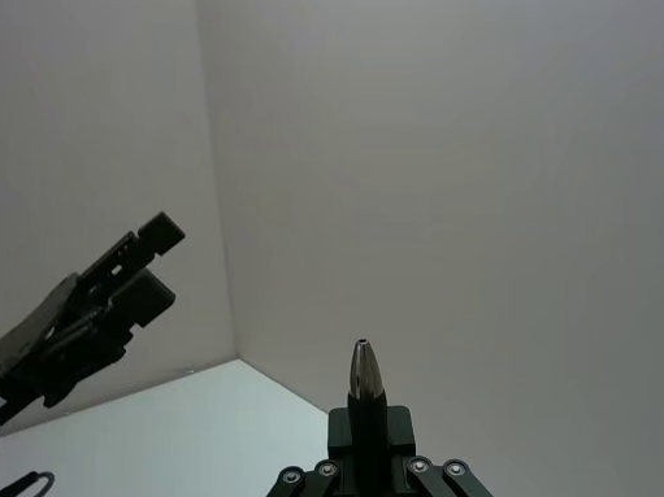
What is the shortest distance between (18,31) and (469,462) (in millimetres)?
773

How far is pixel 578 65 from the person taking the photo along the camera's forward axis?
34.9 cm

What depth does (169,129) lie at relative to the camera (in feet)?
2.734

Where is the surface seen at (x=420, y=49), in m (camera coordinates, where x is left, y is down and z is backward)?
(-0.081, -0.182, -0.472)

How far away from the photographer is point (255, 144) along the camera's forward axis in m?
0.757

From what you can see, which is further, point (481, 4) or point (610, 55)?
point (481, 4)

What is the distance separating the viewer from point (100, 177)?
30.90 inches

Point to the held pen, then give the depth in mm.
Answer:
(364, 405), 141 mm

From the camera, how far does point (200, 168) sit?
2.868 feet

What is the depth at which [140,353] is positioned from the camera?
2.873 feet

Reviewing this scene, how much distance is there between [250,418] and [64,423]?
0.301m

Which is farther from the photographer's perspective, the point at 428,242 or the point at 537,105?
the point at 428,242

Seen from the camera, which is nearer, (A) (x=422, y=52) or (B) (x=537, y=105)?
(B) (x=537, y=105)

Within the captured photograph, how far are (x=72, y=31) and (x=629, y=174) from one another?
0.727 metres

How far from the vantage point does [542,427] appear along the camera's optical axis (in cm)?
44.4

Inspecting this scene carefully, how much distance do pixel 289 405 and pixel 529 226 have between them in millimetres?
487

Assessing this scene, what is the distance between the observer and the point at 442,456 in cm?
56.2

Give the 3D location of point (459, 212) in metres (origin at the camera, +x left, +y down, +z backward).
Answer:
(-0.119, -0.034, -0.475)
